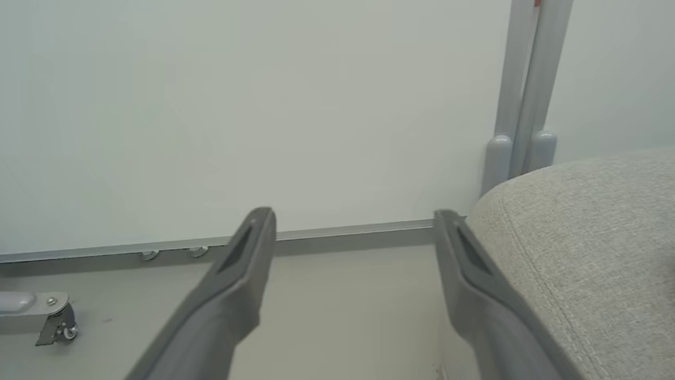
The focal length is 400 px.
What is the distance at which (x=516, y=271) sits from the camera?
28.5 cm

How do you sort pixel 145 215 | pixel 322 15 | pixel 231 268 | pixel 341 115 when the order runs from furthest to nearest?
pixel 145 215, pixel 341 115, pixel 322 15, pixel 231 268

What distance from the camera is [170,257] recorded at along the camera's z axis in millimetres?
771

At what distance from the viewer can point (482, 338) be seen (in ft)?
0.259

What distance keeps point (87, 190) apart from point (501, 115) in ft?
2.119

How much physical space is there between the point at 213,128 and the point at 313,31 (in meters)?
0.199

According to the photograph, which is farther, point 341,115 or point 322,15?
point 341,115

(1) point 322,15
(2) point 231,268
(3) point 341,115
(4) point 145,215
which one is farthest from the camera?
(4) point 145,215

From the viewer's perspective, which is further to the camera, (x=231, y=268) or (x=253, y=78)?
(x=253, y=78)

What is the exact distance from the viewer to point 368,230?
69.2cm

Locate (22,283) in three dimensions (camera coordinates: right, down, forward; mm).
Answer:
(-597, 178, 744)

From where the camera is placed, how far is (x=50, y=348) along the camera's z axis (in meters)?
0.622

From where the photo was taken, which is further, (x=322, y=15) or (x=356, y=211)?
(x=356, y=211)

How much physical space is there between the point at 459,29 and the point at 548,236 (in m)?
0.328

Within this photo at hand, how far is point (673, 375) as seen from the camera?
18.5 cm

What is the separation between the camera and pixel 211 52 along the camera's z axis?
514 millimetres

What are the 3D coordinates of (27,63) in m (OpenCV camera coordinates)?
(-0.407, -0.166, 0.512)

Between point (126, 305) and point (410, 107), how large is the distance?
57.3 centimetres

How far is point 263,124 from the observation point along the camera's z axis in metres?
0.574

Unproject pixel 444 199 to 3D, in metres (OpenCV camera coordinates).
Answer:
(0.177, 0.016, 0.659)

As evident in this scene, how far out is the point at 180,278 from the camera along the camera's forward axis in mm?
721

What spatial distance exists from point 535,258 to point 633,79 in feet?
1.416

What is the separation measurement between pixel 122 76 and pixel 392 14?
1.191ft
